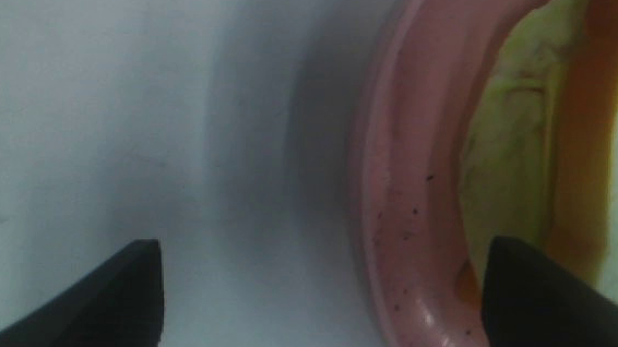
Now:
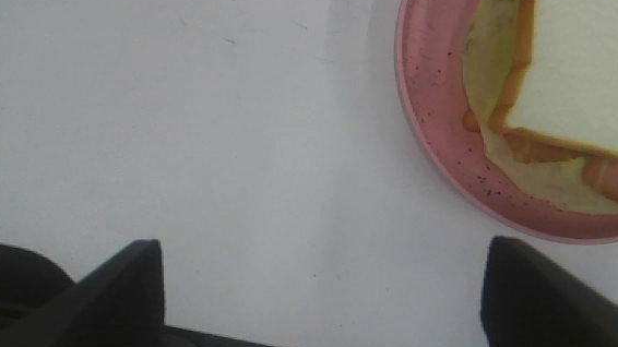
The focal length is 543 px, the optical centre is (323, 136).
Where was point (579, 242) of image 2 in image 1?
out of view
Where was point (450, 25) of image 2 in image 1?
[431, 130]
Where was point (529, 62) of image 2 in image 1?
[602, 248]
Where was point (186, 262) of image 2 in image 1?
out of view
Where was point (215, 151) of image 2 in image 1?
out of view
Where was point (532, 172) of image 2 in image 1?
out of view
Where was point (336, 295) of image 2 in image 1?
out of view
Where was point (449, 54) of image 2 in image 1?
[431, 180]
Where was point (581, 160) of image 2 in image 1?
out of view
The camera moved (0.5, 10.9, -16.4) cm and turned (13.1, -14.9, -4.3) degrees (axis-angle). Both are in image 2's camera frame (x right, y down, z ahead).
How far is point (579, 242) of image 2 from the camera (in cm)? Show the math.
Same point in image 1: out of view, so can't triangulate
Depth by eye: about 31.3 cm
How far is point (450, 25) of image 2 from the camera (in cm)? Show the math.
Same point in image 1: (431, 130)
Lens distortion: small
Corrected for the turn = (431, 130) rotated by (-13.1, 14.9, 4.3) degrees = (591, 277)
Disparity in y = 277 - 25 = 252 px
Pixels from centre = 277 - 136 = 141 px
Depth = (focal length * move down - pixels from centre * move ahead) / disparity = (543 * 10.9 - 141 * (-16.4)) / 252 = (5918.7 - (-2312.4)) / 252 = 8231.1 / 252 = 32.7 cm
